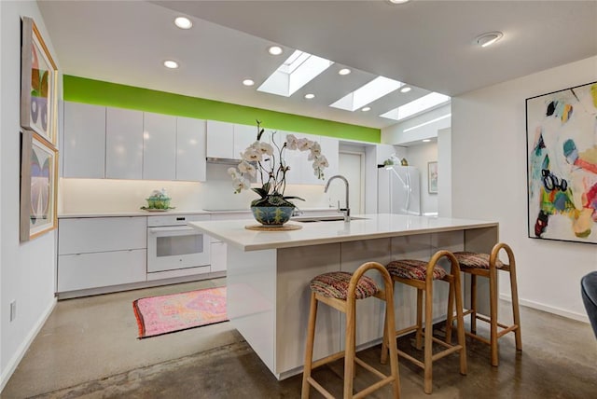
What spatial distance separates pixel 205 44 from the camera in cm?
293

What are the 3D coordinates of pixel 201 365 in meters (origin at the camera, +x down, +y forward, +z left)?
(1.09, 1.92, 0.63)

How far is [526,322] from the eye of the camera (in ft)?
8.53

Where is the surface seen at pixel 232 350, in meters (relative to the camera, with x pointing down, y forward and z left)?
(1.09, 2.10, 0.47)

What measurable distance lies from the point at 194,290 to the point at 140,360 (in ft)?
4.88

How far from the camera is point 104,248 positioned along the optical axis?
10.8 ft

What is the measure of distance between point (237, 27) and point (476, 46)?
1920mm

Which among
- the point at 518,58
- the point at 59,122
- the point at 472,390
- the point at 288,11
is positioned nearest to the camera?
the point at 472,390

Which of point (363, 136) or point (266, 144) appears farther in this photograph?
point (363, 136)

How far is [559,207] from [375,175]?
3387 mm

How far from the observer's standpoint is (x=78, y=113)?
3.36 m

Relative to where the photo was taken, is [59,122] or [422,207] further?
[422,207]

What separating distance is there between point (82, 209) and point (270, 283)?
10.8 ft

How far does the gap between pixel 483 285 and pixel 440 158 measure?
294cm

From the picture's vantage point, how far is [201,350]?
212cm

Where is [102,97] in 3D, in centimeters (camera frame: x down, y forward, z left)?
(-132, 378, 254)

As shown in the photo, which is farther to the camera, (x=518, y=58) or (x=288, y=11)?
(x=518, y=58)

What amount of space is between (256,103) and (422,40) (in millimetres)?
2925

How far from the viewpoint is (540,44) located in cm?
237

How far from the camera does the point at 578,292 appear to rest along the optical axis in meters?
2.68

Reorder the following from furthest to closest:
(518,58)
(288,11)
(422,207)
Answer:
(422,207), (518,58), (288,11)

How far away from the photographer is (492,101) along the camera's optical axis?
3242 millimetres

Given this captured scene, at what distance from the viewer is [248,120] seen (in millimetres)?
4824
